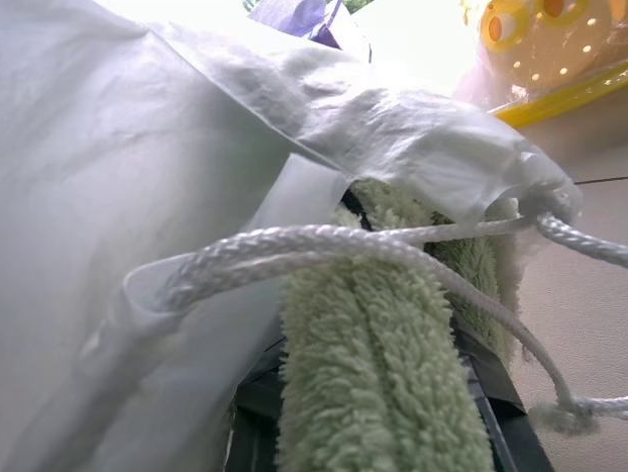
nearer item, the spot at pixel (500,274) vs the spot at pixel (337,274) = the spot at pixel (337,274)
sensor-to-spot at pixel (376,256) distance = 59 millimetres
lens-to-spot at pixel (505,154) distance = 75 millimetres
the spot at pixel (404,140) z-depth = 79 millimetres
